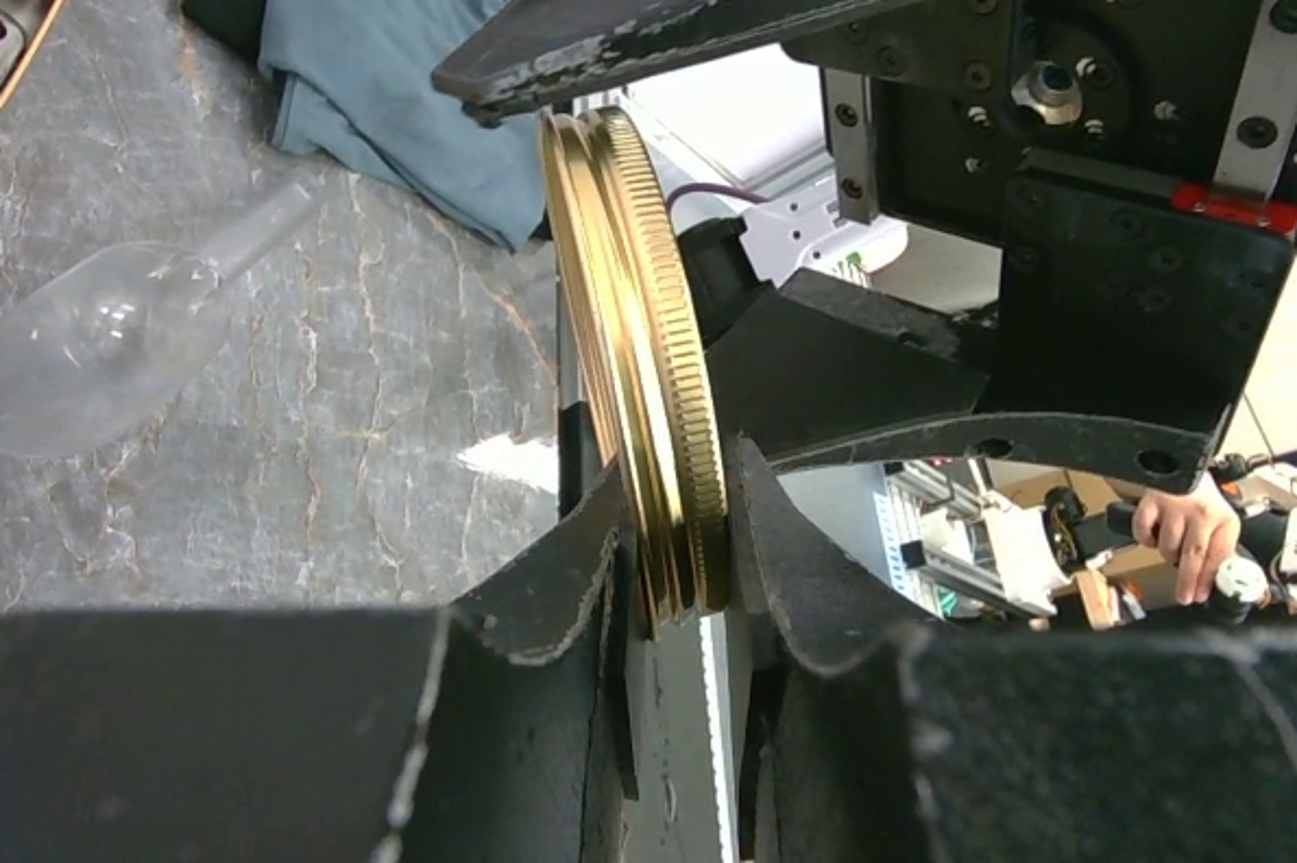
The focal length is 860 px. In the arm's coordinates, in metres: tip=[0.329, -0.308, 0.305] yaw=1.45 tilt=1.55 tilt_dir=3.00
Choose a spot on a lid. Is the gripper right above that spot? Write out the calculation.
Lid: at (631, 319)
Going straight down, the gripper lands at: (66, 729)
Offset right in the picture ~ -0.044 m (measured in the arm's xy plane; from this camera angle, the point appears right of the landing spot)
Offset up in the picture ~ -0.013 m (measured in the arm's xy plane; from this camera angle, the point appears above the landing spot)
Picture right, in the arm's axes = (cos(yaw), sin(yaw)) = (cos(1.45), sin(1.45)) = (0.121, 0.993)
Picture up, in the arm's axes = (-sin(yaw), cos(yaw)) = (-0.993, 0.121)
Move = offset right * picture right + offset up * picture up = -0.044 * (0.121, 0.993) + (-0.013) * (-0.993, 0.121) = (0.008, -0.045) m
Target = tip + move = (0.329, -0.308) + (0.008, -0.045) = (0.337, -0.353) m
Distance to move = sqrt(0.008**2 + (-0.045)**2) = 0.046 m
Lined up (within 0.02 m)? 0.046 >= 0.02, so no
